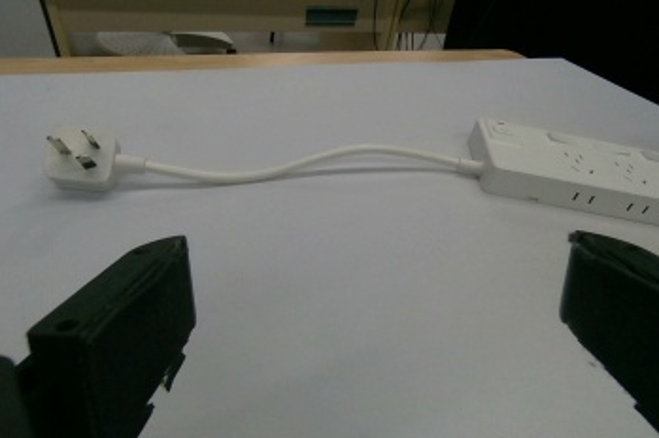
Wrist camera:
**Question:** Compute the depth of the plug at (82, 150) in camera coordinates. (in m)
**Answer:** 0.236 m

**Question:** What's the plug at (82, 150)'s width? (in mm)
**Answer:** 38 mm

